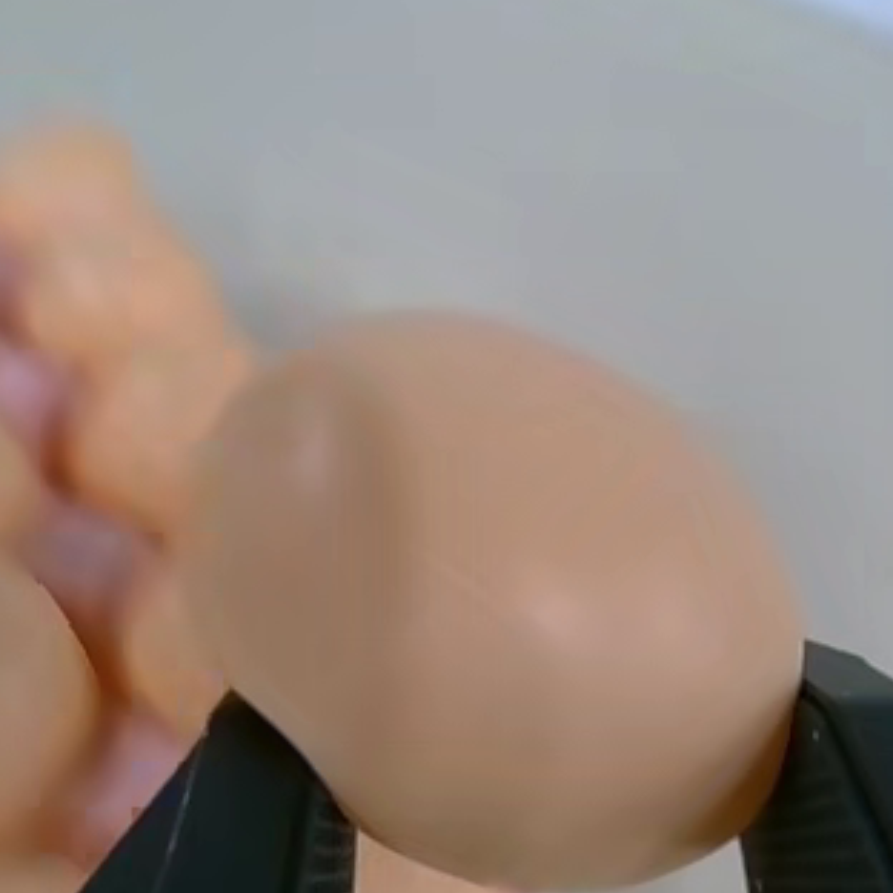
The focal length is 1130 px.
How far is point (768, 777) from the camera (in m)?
0.08
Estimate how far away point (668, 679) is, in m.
0.07
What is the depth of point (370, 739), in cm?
6.9
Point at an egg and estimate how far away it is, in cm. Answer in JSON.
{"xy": [476, 571], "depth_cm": 7.0}
